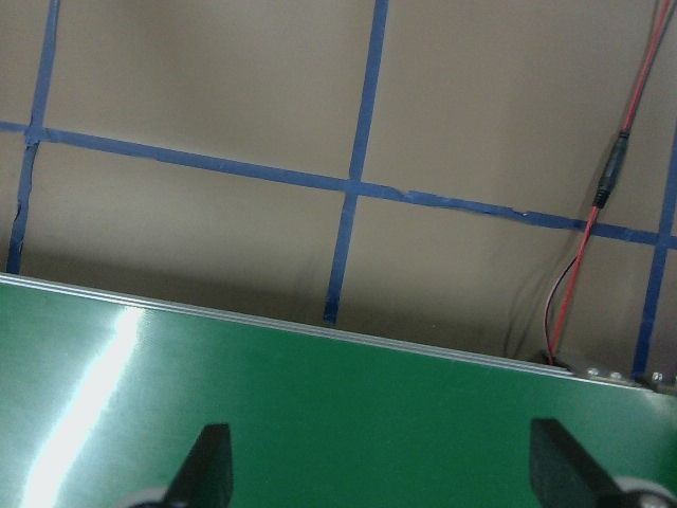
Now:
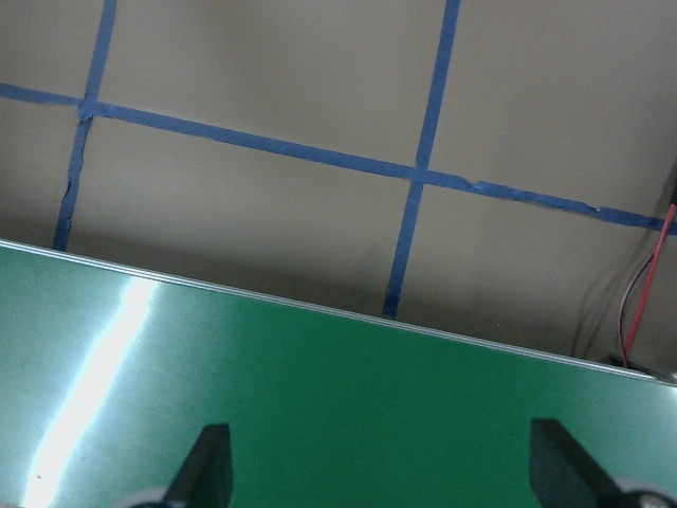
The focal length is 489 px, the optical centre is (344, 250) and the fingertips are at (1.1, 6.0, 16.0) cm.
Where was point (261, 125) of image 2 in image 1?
[200, 144]
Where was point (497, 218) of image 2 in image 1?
[429, 225]
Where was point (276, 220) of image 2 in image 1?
[218, 235]
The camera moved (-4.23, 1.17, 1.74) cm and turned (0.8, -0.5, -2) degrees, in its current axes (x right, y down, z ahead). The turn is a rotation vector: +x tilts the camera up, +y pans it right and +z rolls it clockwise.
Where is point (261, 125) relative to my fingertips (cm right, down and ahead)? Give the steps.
Match in image 1: (200, 144)
Lens distortion: small
Corrected for the turn = (200, 144) rotated by (-0.8, 0.5, 2) degrees = (209, 147)
Disparity in x = 209 - 261 = -52 px
Pixels from centre = 209 - 344 = -135 px
Depth = (focal length * move right - pixels from centre * move ahead) / disparity = (489 * (-4.23) - (-135) * 1.74) / (-52) = (-2068.47 - (-234.9)) / (-52) = -1833.57 / (-52) = 35.3 cm
Right of the camera = (x - centre x) * depth / focal length = (261 - 344) * 35.3 / 489 = -6.0 cm
Down from the camera = (y - centre y) * depth / focal length = (125 - 250) * 35.3 / 489 = -9.0 cm
Offset = (right, down, depth) - fingertips = (-6.0, -9.0, 35.3) - (1.1, 6.0, 16.0) = (-7.1, -15.0, 19.3) cm
Is that point where the fingertips would close? no
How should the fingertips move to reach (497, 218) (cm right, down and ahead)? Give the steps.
Match in image 1: (429, 225)
Lens distortion: small
Corrected for the turn = (429, 225) rotated by (-0.8, 0.5, 2) degrees = (434, 235)
Disparity in x = 434 - 497 = -63 px
Pixels from centre = 434 - 344 = 90 px
Depth = (focal length * move right - pixels from centre * move ahead) / disparity = (489 * (-4.23) - 90 * 1.74) / (-63) = (-2068.47 - 156.6) / (-63) = -2225.07 / (-63) = 35.3 cm
Right of the camera = (x - centre x) * depth / focal length = (497 - 344) * 35.3 / 489 = 11.0 cm
Down from the camera = (y - centre y) * depth / focal length = (218 - 250) * 35.3 / 489 = -2.3 cm
Offset = (right, down, depth) - fingertips = (11.0, -2.3, 35.3) - (1.1, 6.0, 16.0) = (9.9, -8.3, 19.3) cm
Is that point where the fingertips would close? no
